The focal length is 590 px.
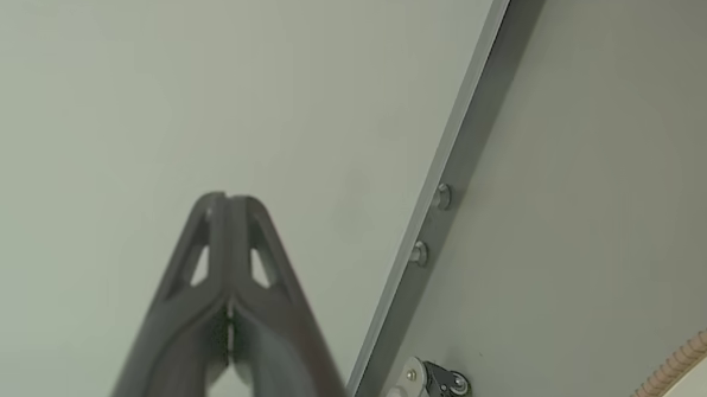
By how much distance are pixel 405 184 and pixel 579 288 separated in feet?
0.746

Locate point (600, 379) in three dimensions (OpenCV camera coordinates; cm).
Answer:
(23.4, 17.6, 64.6)

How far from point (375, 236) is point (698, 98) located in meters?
0.391

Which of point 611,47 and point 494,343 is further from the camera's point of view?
point 494,343

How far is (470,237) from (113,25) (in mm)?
537

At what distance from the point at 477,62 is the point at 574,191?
178 mm

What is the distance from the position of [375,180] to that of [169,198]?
26.3cm

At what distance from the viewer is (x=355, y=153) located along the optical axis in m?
0.739

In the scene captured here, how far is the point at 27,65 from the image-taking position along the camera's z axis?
0.547 metres

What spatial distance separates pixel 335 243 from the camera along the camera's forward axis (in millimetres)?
809

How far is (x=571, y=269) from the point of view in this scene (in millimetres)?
684

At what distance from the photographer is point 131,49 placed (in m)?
0.578

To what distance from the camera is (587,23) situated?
67.5cm

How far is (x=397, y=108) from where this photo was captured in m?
0.724

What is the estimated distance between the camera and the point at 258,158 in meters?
0.699

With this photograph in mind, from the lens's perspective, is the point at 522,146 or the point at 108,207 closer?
the point at 108,207

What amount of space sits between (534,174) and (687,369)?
36.2 cm

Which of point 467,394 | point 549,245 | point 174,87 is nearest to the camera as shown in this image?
point 174,87

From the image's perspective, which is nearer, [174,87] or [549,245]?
[174,87]

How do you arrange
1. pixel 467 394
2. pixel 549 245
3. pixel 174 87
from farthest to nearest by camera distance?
1. pixel 467 394
2. pixel 549 245
3. pixel 174 87

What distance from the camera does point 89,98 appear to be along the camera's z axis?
1.932 ft

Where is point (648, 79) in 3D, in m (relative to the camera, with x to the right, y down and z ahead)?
(0.267, -0.111, 0.608)

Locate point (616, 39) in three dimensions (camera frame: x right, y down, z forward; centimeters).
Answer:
(25.5, -15.9, 64.3)
